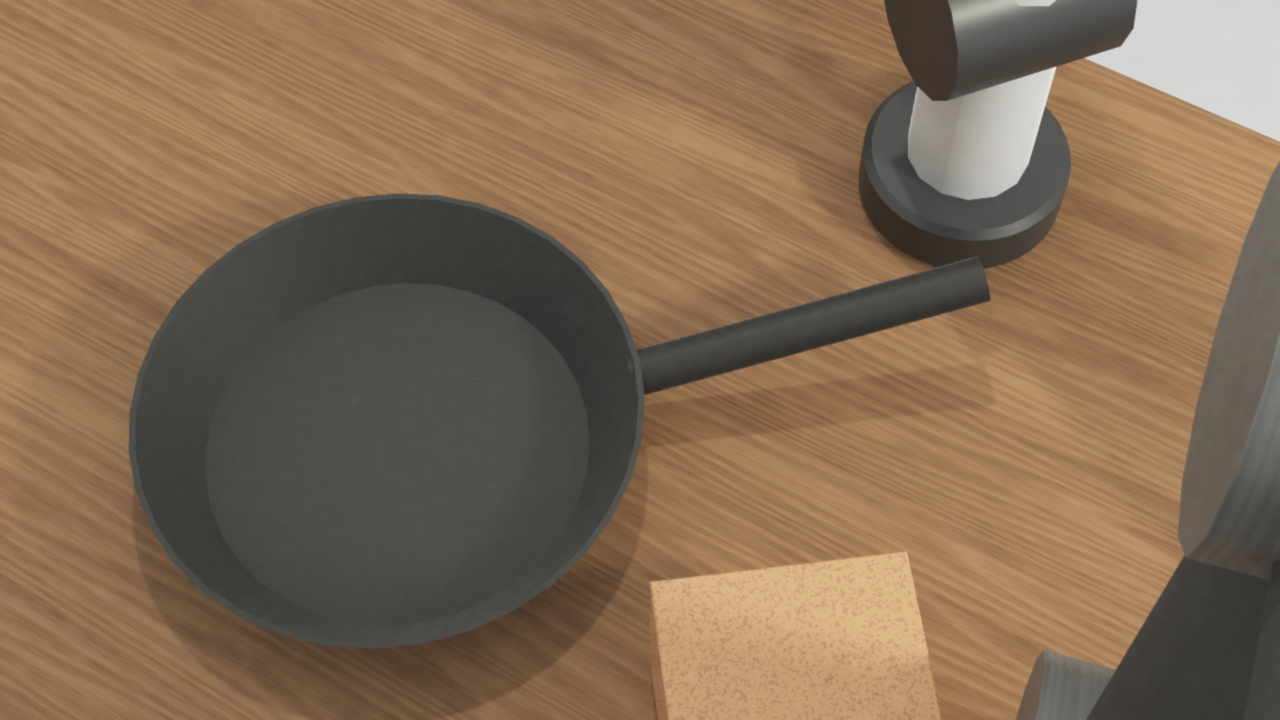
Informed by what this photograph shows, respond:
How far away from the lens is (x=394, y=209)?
0.950 meters

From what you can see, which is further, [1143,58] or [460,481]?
[1143,58]

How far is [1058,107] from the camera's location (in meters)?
1.028

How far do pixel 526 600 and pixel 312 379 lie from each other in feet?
0.591

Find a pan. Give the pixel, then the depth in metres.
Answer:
[421, 412], 0.934 metres

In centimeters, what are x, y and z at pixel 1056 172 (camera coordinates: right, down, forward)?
(21.0, -9.5, 96.4)

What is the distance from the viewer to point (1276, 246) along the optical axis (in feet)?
1.402

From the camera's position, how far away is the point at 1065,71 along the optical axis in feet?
3.412

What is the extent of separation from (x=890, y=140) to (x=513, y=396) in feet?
0.765

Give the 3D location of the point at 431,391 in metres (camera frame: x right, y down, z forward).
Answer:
(-0.103, 0.015, 0.940)

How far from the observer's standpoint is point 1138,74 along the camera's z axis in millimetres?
1796

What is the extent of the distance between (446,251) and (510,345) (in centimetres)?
5.8

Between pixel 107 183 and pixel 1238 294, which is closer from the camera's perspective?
pixel 1238 294

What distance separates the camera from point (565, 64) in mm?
1045

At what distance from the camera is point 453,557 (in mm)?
896

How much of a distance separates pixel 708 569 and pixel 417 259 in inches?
8.60

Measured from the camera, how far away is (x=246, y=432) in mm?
929

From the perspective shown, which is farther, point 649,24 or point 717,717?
point 649,24
